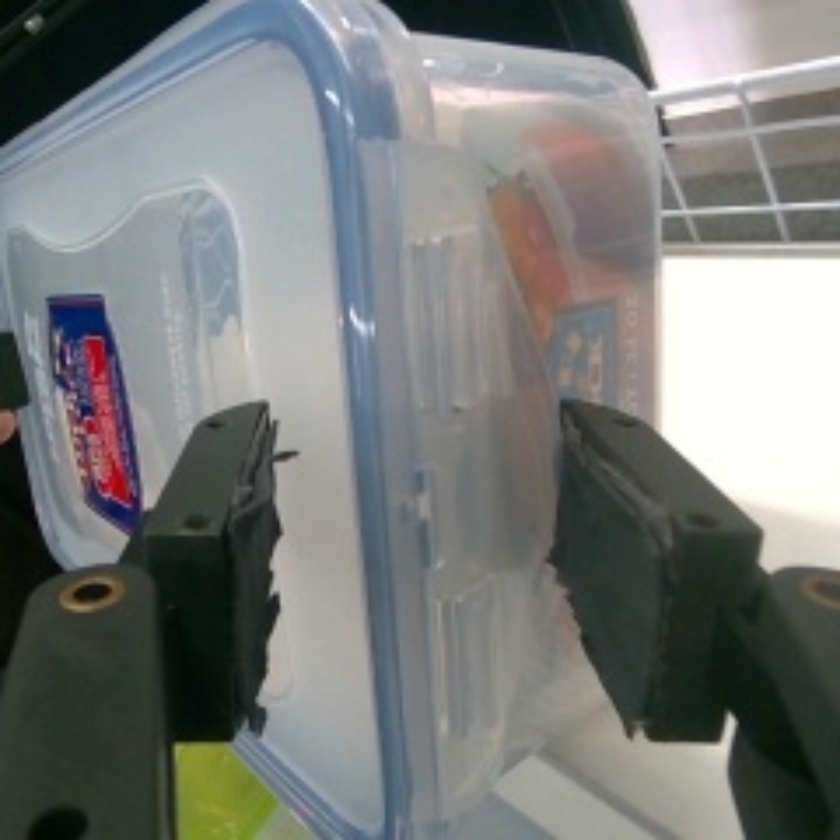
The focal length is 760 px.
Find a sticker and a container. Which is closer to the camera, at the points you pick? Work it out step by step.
Sticker: pixel (85, 348), depth ~ 21.1 cm
Container: pixel (320, 222), depth ~ 9.3 cm
Compare the depths: 9.3 < 21.1
Closer: container
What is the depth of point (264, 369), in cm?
12.5
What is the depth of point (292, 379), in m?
0.115
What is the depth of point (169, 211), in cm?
15.8
